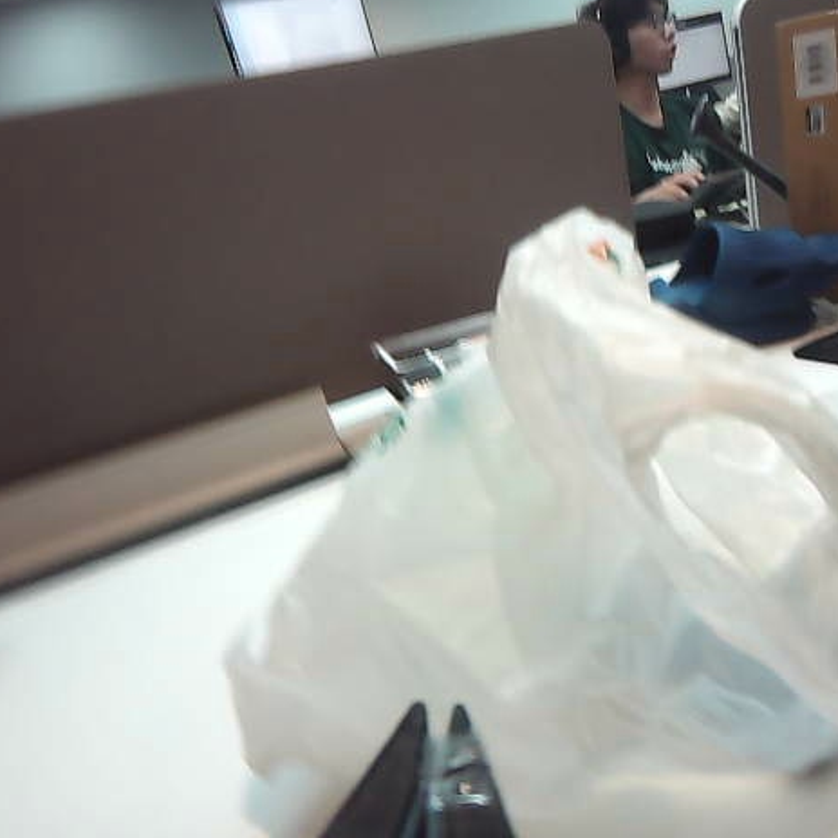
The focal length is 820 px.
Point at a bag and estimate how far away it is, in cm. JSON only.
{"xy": [667, 558], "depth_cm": 23.9}
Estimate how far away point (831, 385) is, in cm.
68.4
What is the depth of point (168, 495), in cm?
72.1
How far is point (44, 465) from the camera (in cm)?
69.8
